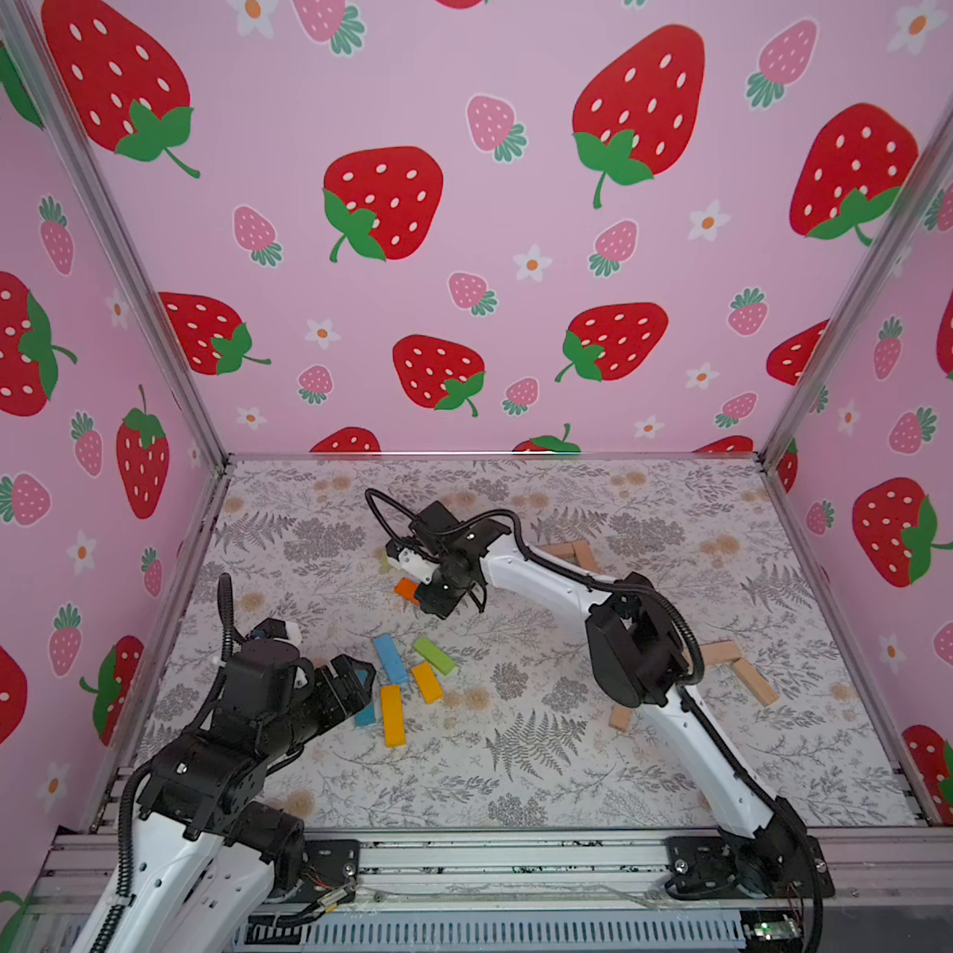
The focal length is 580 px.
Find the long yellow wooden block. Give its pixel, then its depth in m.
(391, 697), 0.898 m
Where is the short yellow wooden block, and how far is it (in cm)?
(432, 691), 90.4 cm
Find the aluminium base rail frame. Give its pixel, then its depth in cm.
(473, 889), 73.9 cm
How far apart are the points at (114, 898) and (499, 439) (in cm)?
97.5
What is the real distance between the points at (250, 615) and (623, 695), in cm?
64.9
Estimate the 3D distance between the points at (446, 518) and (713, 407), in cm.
66.4
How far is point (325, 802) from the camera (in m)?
0.810
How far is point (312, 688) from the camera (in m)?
0.657
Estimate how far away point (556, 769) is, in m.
0.836
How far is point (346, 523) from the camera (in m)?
1.120
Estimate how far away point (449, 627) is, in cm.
97.8
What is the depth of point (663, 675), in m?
0.646
